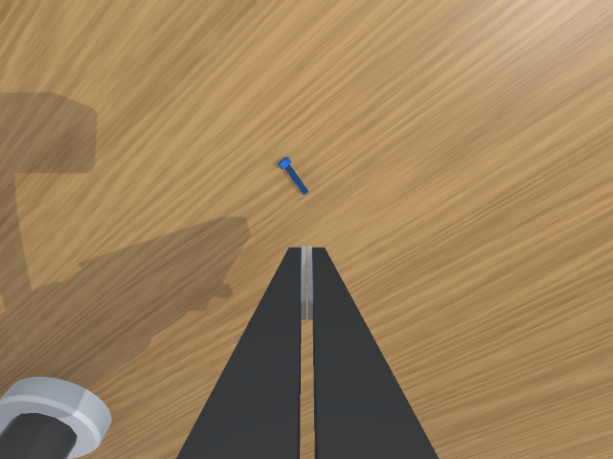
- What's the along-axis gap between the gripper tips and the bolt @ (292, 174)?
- 0.057 m
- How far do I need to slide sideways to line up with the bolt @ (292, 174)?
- left 0.008 m
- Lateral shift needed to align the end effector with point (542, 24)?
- right 0.106 m
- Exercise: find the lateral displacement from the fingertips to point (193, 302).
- left 0.080 m
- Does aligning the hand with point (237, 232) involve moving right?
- no
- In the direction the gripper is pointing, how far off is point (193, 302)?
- 0.042 m
